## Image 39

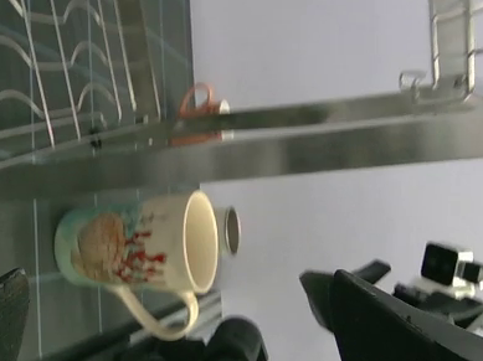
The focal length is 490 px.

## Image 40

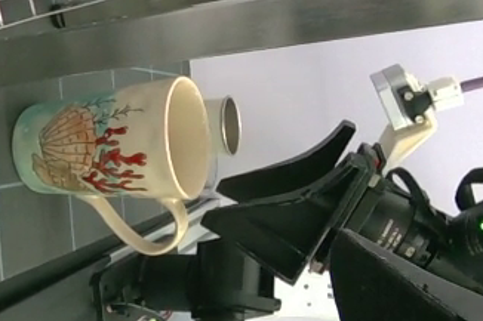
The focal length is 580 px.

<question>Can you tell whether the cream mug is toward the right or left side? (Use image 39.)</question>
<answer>left</answer>
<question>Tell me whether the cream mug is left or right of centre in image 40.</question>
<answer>left</answer>
